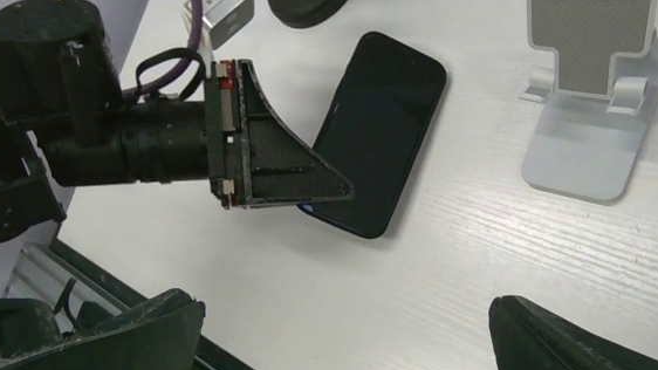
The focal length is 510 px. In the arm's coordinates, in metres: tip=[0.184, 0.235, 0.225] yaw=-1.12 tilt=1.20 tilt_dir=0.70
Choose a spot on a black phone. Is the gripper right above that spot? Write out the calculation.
Black phone: pixel (388, 93)
Going straight down, the gripper lands at: (527, 338)
Offset right in the picture: about -0.093 m
Offset up in the picture: about 0.201 m
Picture right, in the arm's axes = (cos(yaw), sin(yaw)) = (cos(-1.12), sin(-1.12)) = (0.436, -0.900)
Picture up, in the arm's axes = (-sin(yaw), cos(yaw)) = (0.900, 0.436)
Move = offset right * picture right + offset up * picture up = -0.093 * (0.436, -0.900) + 0.201 * (0.900, 0.436) = (0.140, 0.171) m
Target = tip + move = (0.184, 0.235) + (0.140, 0.171) = (0.324, 0.406) m
Distance to move = sqrt(0.140^2 + 0.171^2) = 0.221 m
Lined up (within 0.02 m)? 0.221 >= 0.02, so no
